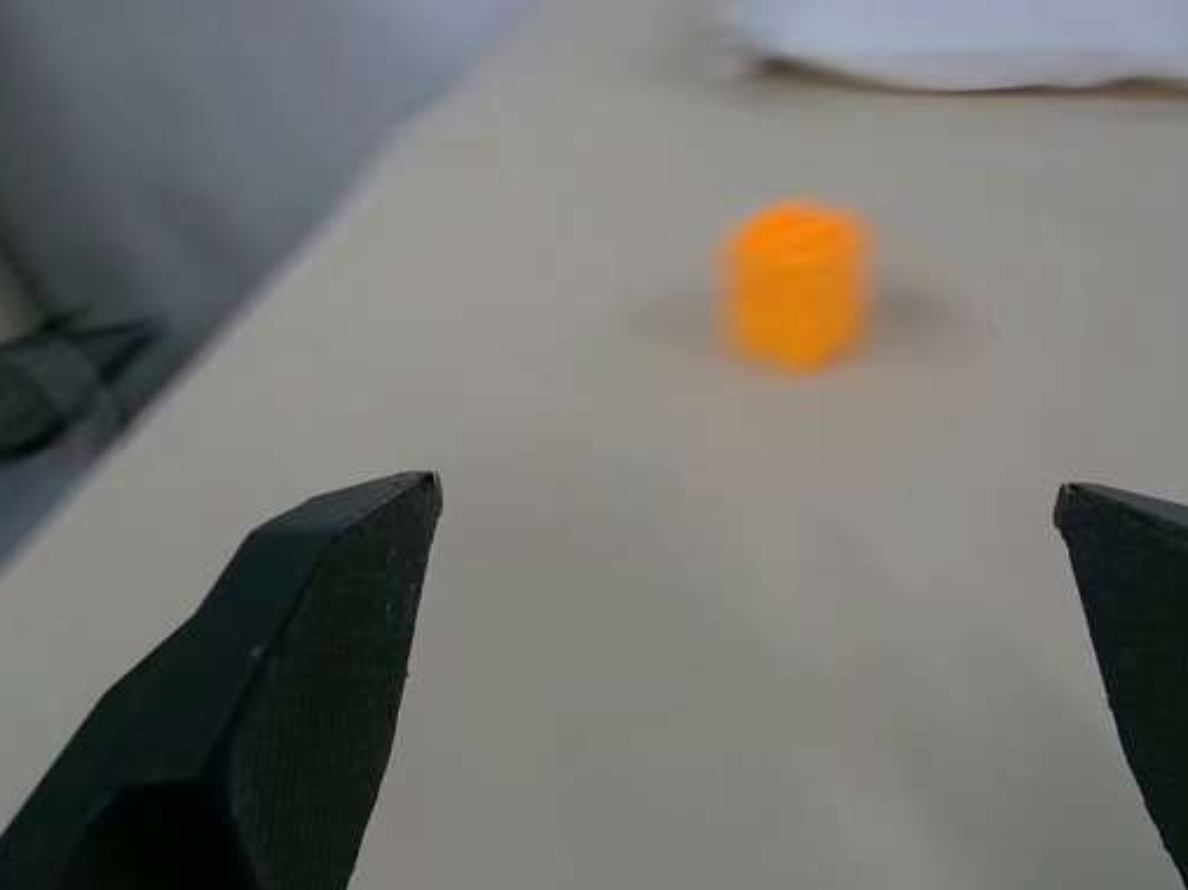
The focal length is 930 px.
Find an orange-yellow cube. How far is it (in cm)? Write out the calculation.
Location: (795, 282)
Edges: (793, 200), (793, 371)
Size in the image = 371 - 200 = 171 px
Physical size ≈ 5.5 cm
Depth = focal length · physical size / size in the image = 930 · 5.5 / 171 = 29.9 cm
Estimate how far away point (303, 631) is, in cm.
6.8
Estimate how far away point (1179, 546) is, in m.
0.080
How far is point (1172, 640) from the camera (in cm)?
8.1
